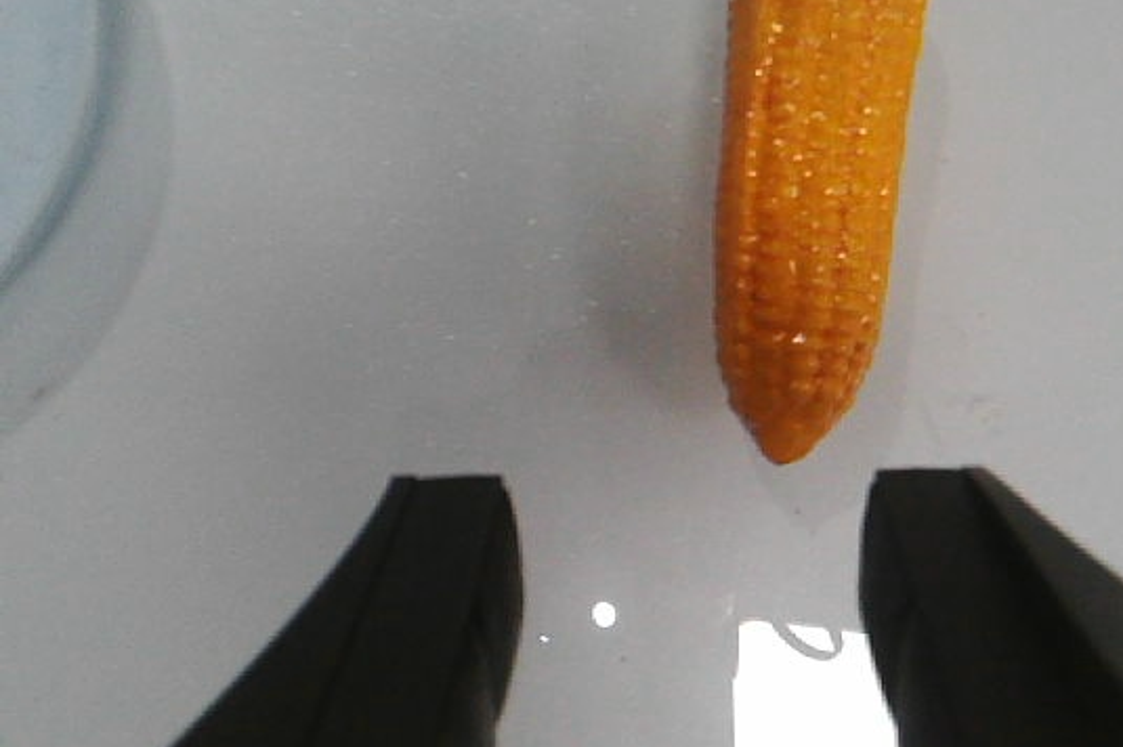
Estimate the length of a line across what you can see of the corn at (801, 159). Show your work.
Actual span ≈ 3.9 cm
Opposite edges: (722, 148), (897, 173)
Span in the image = √((897 − 722)² + (173 − 148)²) = 177 px
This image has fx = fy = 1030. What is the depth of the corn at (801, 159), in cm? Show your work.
Depth = focal length × actual span ÷ span in the image = 1030 × 3.9 ÷ 177 = 22.7 cm
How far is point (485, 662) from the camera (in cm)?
9.4
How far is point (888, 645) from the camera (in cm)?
10.2
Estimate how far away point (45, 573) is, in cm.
24.9
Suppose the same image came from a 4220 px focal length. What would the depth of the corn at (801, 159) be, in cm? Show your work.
Depth = focal length × actual span ÷ span in the image = 4220 × 3.9 ÷ 177 = 93.0 cm
